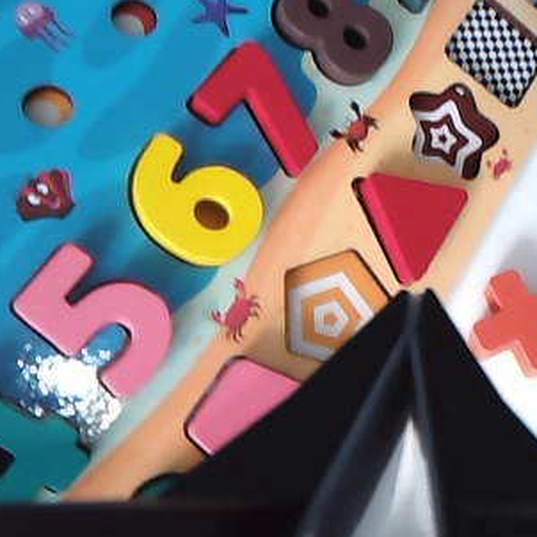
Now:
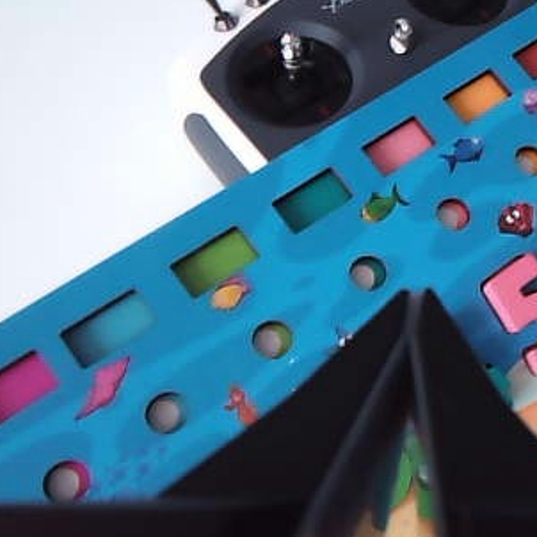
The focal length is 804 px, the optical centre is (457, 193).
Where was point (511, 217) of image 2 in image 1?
[36, 196]
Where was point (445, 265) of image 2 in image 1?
out of view
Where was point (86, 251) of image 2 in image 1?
out of view
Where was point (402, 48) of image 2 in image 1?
out of view
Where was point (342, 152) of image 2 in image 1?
out of view
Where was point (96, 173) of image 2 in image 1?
out of view
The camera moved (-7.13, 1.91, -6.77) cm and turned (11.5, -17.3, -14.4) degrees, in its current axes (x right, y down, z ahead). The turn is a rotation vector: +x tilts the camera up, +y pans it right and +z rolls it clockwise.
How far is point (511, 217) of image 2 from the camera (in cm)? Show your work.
Match in image 1: (36, 196)
Lens distortion: small
With the camera's turn undone = (36, 196) rotated by (-11.5, 17.3, 14.4) degrees = (298, 283)
Shift in x = 298 - 511 = -213 px
Pixels from centre = 298 - 457 = -159 px
Depth = (focal length * move right - pixels from centre * move ahead) / shift = (804 * (-7.13) - (-159) * (-6.77)) / (-213) = (-5732.52 - 1076.43) / (-213) = -6808.95 / (-213) = 32.0 cm
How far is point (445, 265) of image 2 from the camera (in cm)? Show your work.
Match in image 1: out of view, so can't triangulate
Depth by eye: about 31.2 cm
